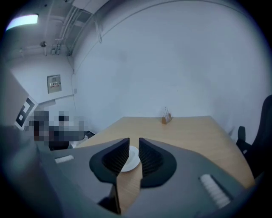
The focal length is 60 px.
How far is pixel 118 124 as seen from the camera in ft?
2.096

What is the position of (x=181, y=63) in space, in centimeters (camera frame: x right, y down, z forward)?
(36.6, -35.7, 39.5)

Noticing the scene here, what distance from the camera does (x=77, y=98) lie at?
171.5 centimetres

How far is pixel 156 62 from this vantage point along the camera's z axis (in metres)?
0.487

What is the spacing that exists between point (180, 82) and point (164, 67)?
7.56 inches

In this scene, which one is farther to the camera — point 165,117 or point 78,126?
point 78,126

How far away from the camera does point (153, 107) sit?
0.613 metres

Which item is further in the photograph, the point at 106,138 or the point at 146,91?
the point at 146,91

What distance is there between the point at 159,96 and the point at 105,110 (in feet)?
2.829

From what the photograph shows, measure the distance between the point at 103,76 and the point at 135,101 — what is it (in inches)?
25.60

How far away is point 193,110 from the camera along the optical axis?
439 mm

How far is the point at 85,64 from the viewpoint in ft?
3.480

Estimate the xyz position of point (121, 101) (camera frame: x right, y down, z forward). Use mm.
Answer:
(-178, -73, 794)

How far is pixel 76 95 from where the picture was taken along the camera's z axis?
1.657 meters

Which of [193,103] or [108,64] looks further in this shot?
[108,64]

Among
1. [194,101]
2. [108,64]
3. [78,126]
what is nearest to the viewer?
[194,101]

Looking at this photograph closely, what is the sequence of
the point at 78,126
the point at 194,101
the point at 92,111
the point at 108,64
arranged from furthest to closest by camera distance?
the point at 78,126 > the point at 92,111 > the point at 108,64 > the point at 194,101

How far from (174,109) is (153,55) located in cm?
52.0

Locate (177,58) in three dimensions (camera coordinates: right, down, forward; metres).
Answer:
(0.343, -0.400, 0.395)

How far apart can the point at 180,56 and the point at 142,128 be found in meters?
0.661

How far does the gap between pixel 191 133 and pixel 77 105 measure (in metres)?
2.845

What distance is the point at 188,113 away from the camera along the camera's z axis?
46.3 centimetres

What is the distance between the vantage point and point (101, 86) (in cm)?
92.7
